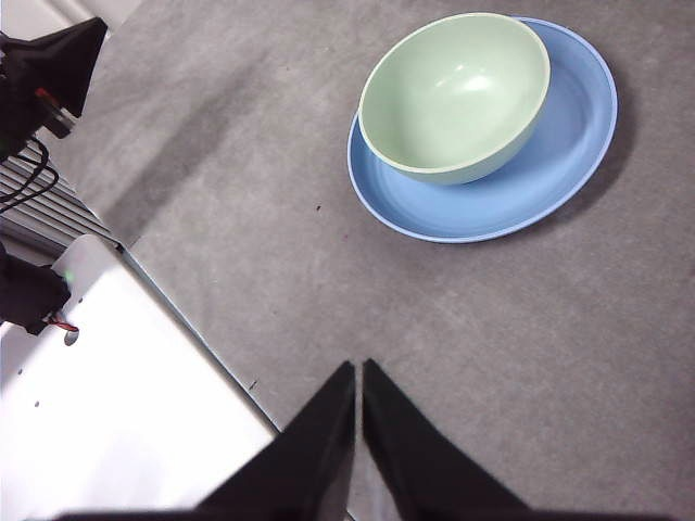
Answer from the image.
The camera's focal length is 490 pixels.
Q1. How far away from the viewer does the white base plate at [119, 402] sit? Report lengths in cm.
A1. roughly 43.5 centimeters

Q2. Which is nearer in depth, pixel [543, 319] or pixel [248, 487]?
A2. pixel [248, 487]

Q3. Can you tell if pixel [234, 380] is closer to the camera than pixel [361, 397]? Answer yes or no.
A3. no

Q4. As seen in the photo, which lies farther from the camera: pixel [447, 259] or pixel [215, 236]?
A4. pixel [215, 236]

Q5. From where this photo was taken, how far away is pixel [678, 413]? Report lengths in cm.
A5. roughly 27.4 centimeters

